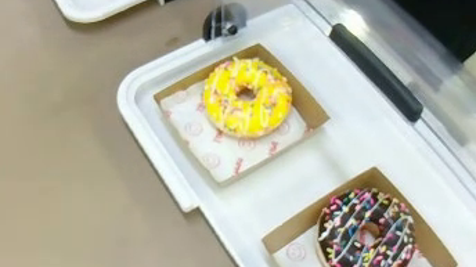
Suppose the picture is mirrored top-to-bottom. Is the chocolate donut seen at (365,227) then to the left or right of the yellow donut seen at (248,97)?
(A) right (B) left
(A)
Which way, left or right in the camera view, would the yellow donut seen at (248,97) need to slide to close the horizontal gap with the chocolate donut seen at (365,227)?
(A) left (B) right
(B)
